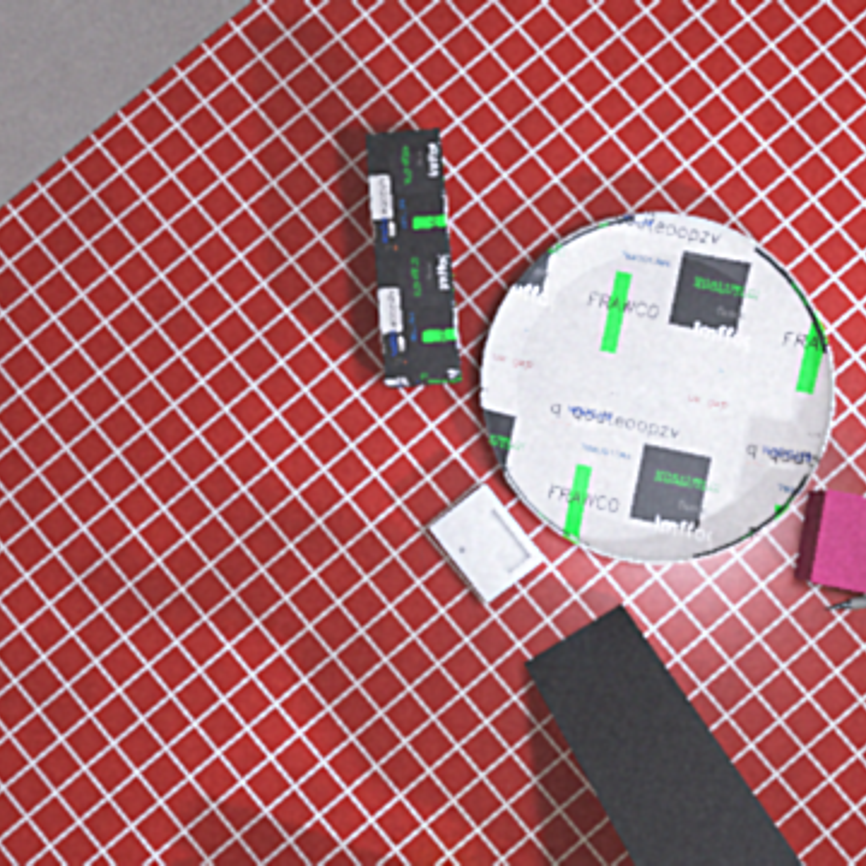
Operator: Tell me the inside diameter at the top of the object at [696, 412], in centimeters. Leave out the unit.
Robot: 23.1
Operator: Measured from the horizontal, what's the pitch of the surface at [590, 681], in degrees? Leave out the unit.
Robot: 48
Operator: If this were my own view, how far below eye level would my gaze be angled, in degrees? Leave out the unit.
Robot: 85
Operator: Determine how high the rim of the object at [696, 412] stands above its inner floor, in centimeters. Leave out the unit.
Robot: 1.6
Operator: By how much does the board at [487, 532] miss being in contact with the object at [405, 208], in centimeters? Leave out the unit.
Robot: 7.0
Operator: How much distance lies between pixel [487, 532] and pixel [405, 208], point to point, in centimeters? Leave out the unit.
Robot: 21.9
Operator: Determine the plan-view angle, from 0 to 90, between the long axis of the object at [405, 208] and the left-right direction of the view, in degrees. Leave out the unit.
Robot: 85
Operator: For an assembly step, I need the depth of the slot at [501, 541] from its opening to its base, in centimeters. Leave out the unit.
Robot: 0.8
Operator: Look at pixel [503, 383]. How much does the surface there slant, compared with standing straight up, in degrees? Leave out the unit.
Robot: 70
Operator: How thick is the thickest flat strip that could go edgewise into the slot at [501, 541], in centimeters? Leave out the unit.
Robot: 2.0
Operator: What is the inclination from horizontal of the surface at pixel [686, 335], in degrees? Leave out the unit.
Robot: 0
